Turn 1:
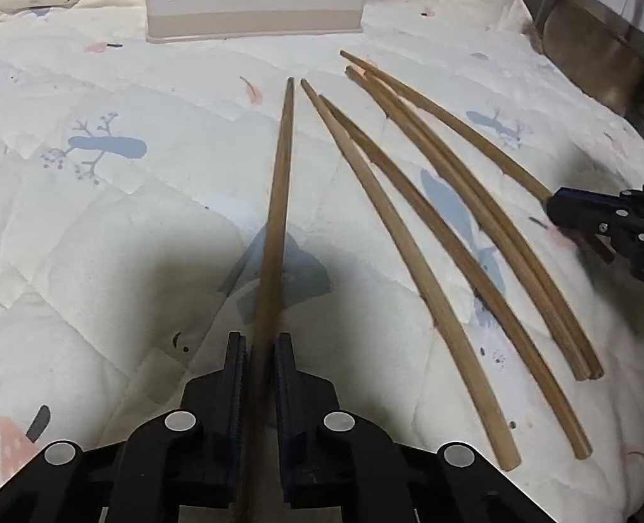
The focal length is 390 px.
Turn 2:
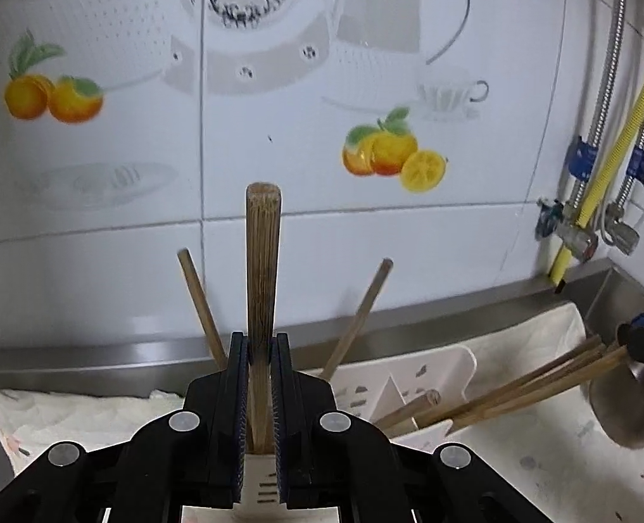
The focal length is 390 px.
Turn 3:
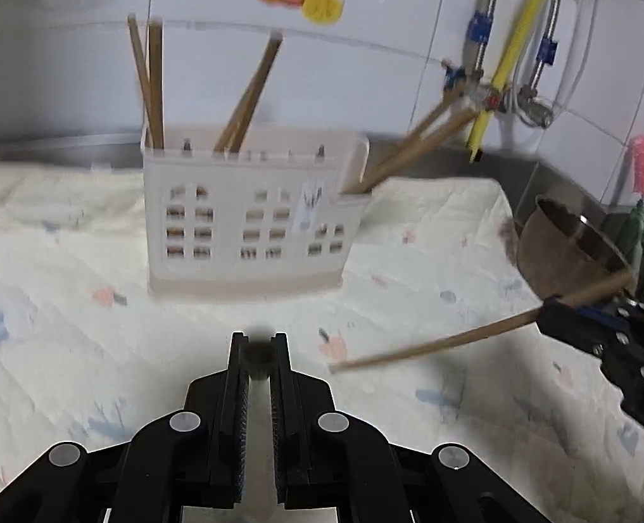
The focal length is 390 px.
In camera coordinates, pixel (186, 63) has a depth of 12.9 inches.
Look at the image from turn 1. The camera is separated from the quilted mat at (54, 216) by 5.6 inches.
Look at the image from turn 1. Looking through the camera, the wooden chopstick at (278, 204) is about 6.7 inches away.
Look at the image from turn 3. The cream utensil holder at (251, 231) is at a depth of 12.2 inches.
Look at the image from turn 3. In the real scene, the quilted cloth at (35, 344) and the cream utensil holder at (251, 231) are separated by 8.1 inches, point to point.
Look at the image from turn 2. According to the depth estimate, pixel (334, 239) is 12.2 inches from the camera.
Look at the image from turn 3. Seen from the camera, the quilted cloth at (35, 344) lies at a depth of 9.7 inches.
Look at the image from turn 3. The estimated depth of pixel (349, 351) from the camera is 13.2 inches.
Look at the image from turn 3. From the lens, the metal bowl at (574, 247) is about 16.0 inches away.
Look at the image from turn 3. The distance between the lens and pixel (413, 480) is 2.8 inches.
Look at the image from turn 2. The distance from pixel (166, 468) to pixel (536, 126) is 15.8 inches.
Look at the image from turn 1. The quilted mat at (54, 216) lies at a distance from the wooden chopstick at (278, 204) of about 4.1 inches.
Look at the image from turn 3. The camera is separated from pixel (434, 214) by 21.1 inches.
